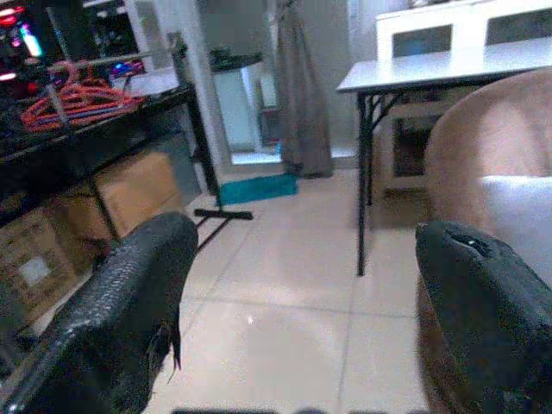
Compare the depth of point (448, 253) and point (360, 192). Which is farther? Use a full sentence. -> Of point (448, 253) and point (360, 192), the camera is farther from point (360, 192).
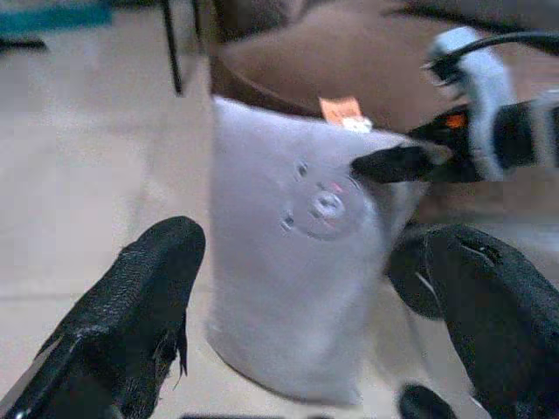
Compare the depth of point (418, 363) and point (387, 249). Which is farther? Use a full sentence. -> Of point (418, 363) and point (387, 249), the camera is farther from point (418, 363).
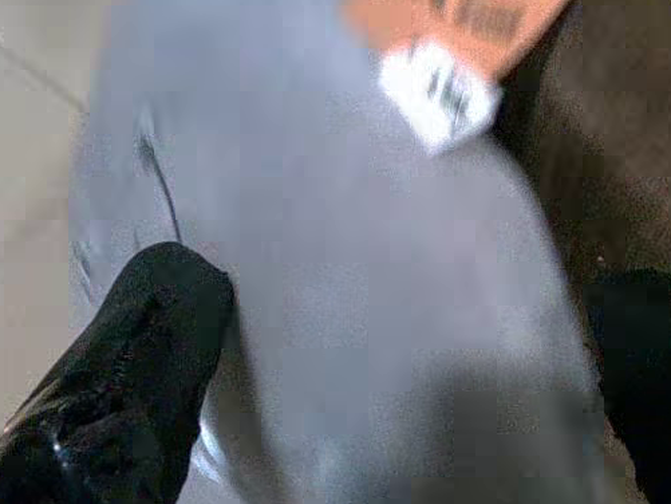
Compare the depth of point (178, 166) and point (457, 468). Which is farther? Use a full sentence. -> Of point (178, 166) and point (457, 468), the camera is farther from point (178, 166).
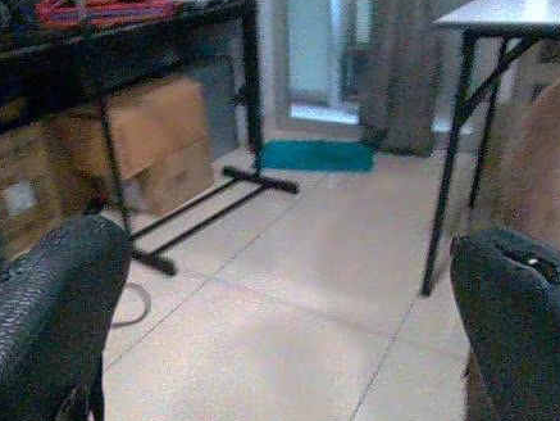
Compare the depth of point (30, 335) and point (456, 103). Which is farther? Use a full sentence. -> Of point (30, 335) and point (456, 103), the camera is farther from point (456, 103).
